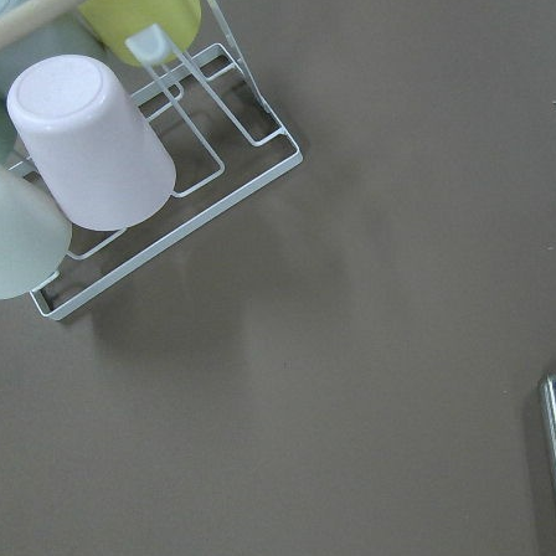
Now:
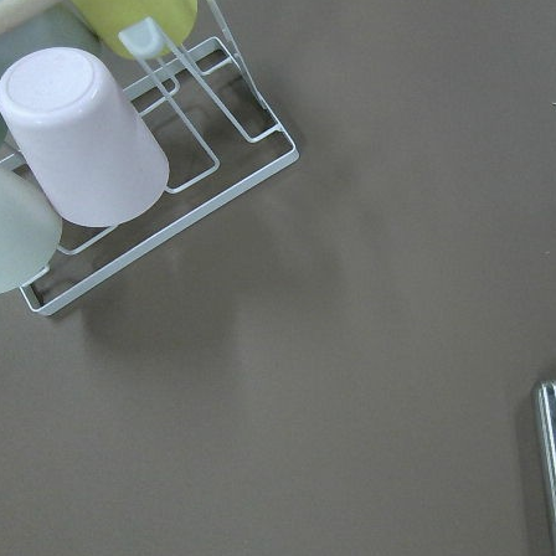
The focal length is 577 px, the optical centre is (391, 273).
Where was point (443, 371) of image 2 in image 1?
[449, 368]
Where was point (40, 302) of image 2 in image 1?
[50, 307]
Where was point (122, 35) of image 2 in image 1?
[129, 42]
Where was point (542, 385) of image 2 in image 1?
[548, 379]
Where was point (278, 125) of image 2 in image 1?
[282, 129]
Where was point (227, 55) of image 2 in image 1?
[231, 60]
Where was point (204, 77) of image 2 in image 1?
[208, 82]
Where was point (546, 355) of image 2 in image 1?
[551, 350]
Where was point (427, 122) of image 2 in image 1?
[429, 122]
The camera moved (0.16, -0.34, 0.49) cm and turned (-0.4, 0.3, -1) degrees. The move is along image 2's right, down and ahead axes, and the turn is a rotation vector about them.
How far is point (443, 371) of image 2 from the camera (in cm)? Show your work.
In image 1: (449, 368)
Lens distortion: small
Without the rotation = (449, 368) rotated by (0.4, -0.3, 1) degrees = (444, 365)
Disparity in y = 365 - 371 = -6 px, too small to triangulate
Depth ≈ 40.2 cm
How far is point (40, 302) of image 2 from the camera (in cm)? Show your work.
In image 1: (50, 307)
Lens distortion: small
Without the rotation = (50, 307) rotated by (0.4, -0.3, 1) degrees = (46, 297)
Disparity in x = 46 - 40 = 6 px, too small to triangulate
Depth ≈ 43.1 cm
